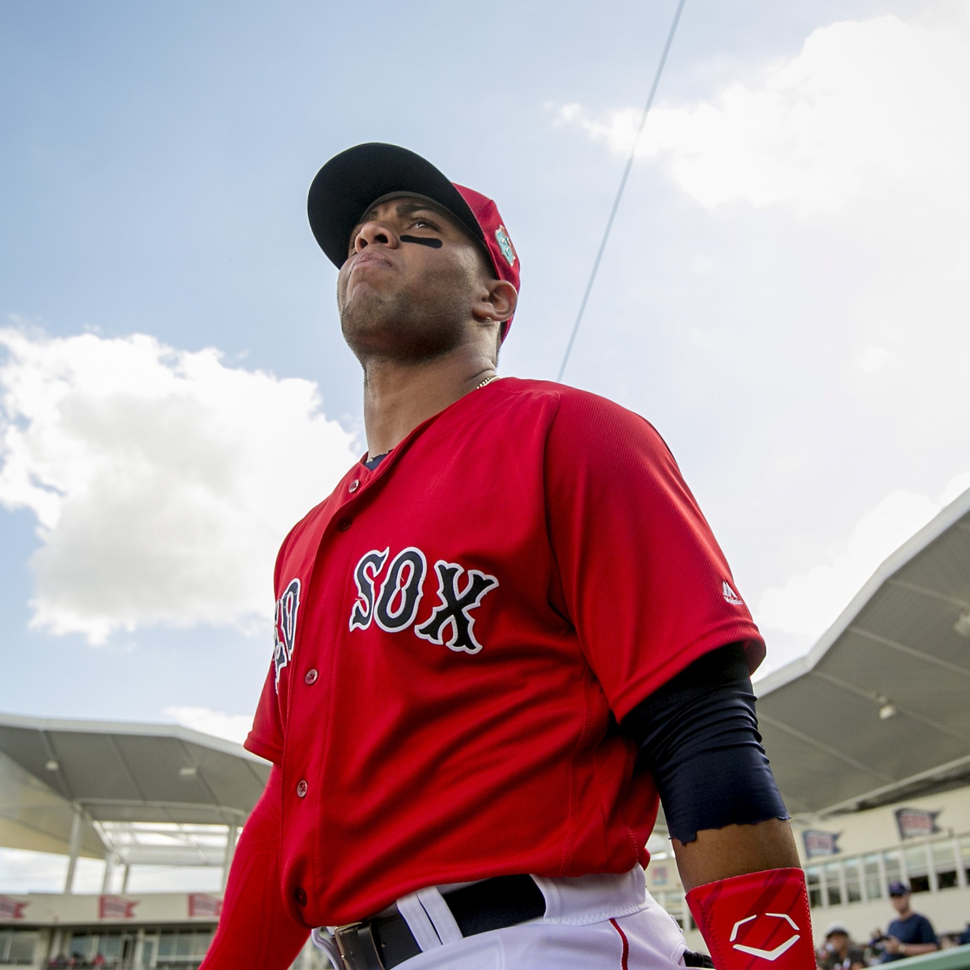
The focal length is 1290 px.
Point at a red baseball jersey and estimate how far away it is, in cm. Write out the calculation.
Pixel: (483, 650)
Endpoints: (313, 922), (628, 412)
Apparent size = sqrt((628 - 313)^2 + (922 - 412)^2) = 599 px
True size ≈ 55.1 cm
Depth = focal length * true size / apparent size = 1290 * 55.1 / 599 = 118.7 cm
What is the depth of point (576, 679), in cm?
117.6
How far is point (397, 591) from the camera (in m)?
1.23
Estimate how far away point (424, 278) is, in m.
1.57
